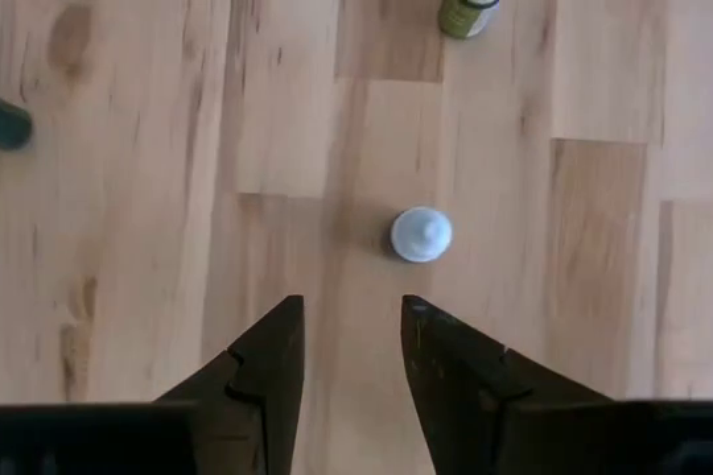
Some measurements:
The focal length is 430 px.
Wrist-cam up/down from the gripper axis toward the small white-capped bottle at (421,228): Up.
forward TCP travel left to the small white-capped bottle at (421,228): 3 cm.
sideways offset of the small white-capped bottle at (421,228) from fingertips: 2 cm to the right.
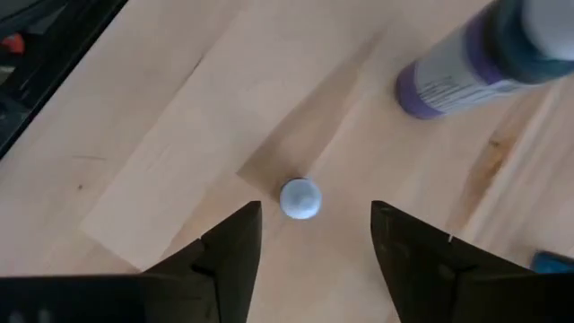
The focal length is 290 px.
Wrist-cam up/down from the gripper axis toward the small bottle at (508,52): Up.
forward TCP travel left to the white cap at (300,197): 2 cm.
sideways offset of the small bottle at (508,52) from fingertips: 6 cm to the right.
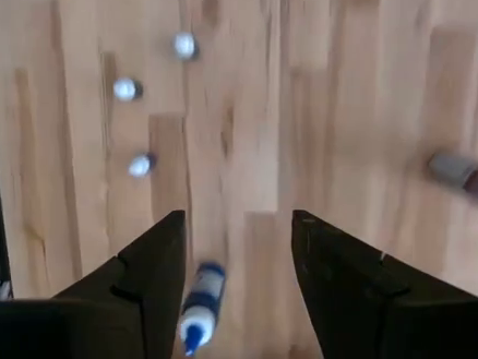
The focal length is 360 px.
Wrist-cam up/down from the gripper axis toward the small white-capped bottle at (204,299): Down.
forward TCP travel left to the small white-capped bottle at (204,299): 16 cm.
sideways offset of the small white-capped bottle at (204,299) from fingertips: 1 cm to the left.
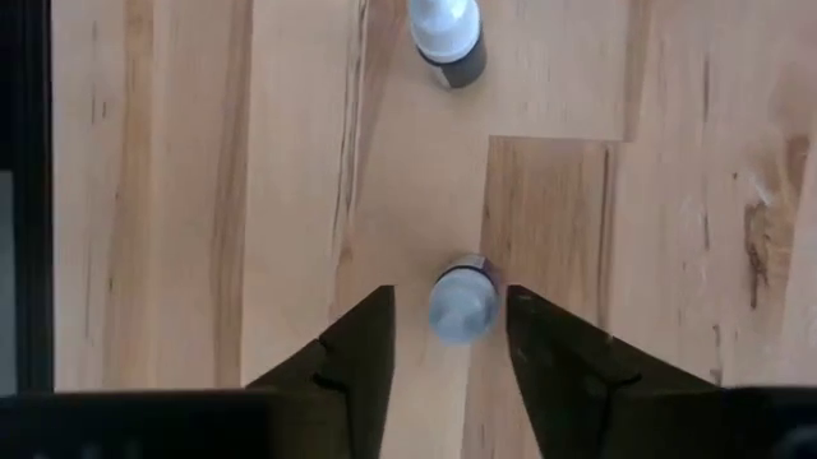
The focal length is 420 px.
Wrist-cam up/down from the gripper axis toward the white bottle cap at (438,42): Up.
